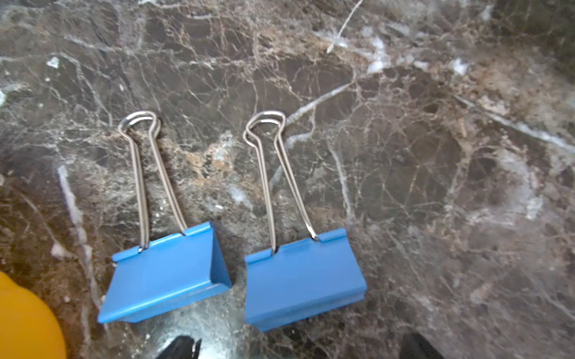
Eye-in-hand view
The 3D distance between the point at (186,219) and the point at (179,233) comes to eight millimetres.
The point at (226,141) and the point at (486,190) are one hundred thirty-five millimetres apart.
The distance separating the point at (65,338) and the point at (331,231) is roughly one hundred forty-four millimetres.
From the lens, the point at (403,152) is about one hundred thirty-seven millimetres away.
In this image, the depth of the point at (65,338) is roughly one hundred thirty-three millimetres.
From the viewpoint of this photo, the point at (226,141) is one hundred forty-five millimetres away.
